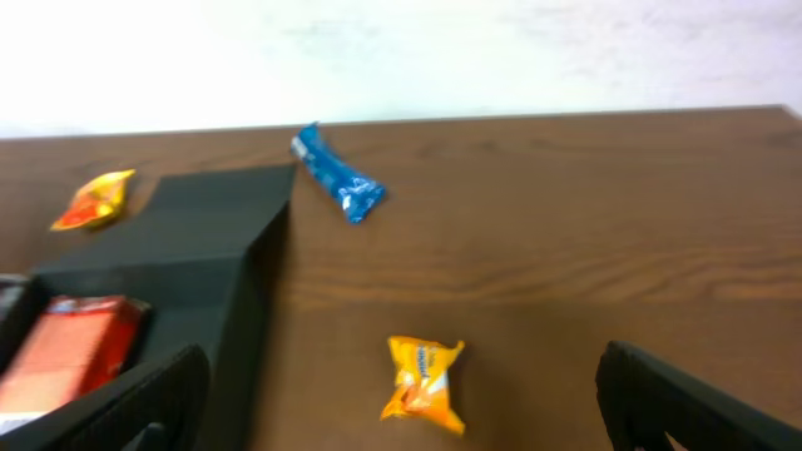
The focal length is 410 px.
Input: In gripper-forward terms, how far away is the blue snack packet from the tips?
Output: 38.7 centimetres
Input: For the next grasp on the blue snack packet, shift left or shift right?
Output: left
